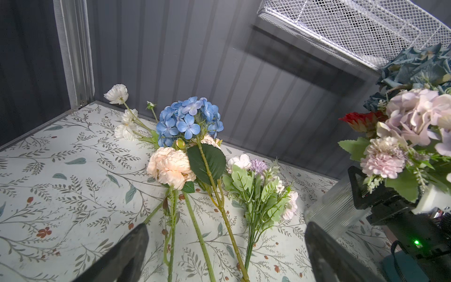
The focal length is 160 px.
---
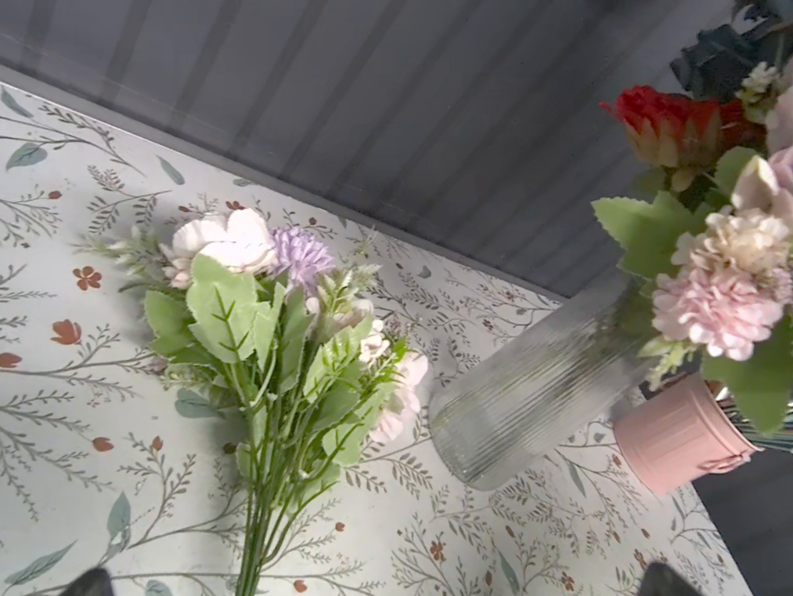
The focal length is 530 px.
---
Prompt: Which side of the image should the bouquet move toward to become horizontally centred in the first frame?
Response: left

